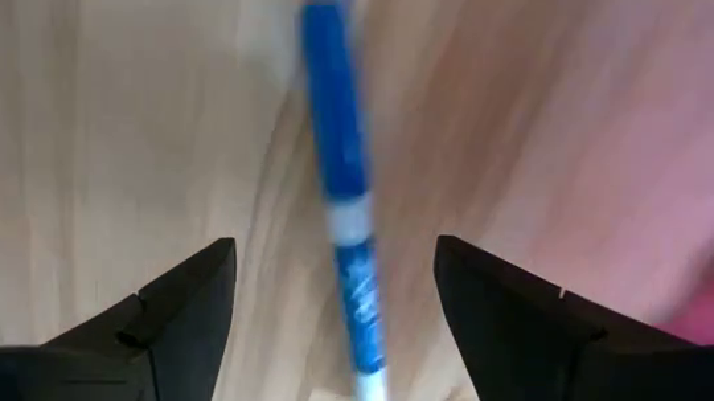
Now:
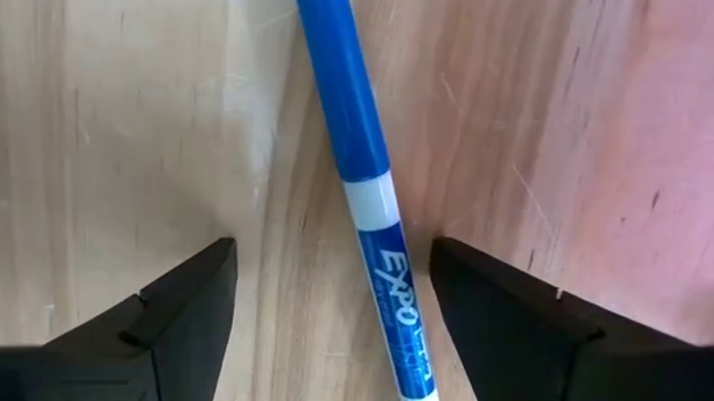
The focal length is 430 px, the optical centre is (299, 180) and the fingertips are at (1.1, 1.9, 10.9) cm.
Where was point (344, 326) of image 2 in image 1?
[313, 306]
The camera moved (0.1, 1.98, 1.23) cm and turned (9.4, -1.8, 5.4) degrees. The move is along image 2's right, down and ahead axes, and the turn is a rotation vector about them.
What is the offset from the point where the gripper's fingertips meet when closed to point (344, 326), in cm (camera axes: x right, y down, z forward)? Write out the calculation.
Match in image 1: (313, 306)
Lens distortion: small
With the camera's turn undone = (313, 306) rotated by (-9.4, 1.8, -5.4) degrees = (344, 385)
Disparity in y = 385 − 326 = 59 px
Pixels from centre = 385 − 180 = 205 px
Depth = (focal length × move down − pixels from centre × move ahead) / disparity = (430 × 1.98 − 205 × 1.23) / 59 = (851.4 − 252.15) / 59 = 599.25 / 59 = 10.2 cm
Right of the camera = (x − centre x) × depth / focal length = (344 − 299) × 10.2 / 430 = 1.1 cm
Down from the camera = (y − centre y) × depth / focal length = (326 − 180) × 10.2 / 430 = 3.5 cm
Offset = (right, down, depth) − fingertips = (1.1, 3.5, 10.2) − (1.1, 1.9, 10.9) = (0.0, 1.6, -0.7) cm
Between the fingers? maybe
